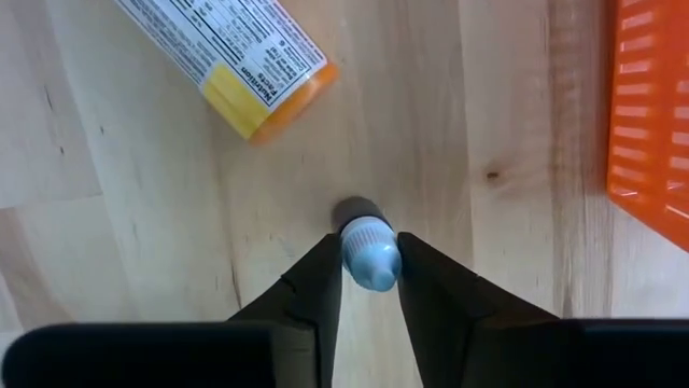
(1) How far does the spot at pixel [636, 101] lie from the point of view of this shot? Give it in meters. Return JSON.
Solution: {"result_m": 0.111}
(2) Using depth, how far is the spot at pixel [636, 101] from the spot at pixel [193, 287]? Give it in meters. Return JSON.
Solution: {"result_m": 0.168}
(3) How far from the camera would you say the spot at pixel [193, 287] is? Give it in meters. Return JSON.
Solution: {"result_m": 0.136}
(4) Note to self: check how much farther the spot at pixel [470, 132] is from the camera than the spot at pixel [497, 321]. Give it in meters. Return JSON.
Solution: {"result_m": 0.071}
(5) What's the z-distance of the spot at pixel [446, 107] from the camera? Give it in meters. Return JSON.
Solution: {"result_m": 0.125}
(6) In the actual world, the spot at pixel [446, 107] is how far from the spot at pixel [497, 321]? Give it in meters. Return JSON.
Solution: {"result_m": 0.086}
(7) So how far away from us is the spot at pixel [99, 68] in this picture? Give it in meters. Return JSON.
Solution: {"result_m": 0.116}
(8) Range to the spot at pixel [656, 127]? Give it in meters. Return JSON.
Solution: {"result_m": 0.104}
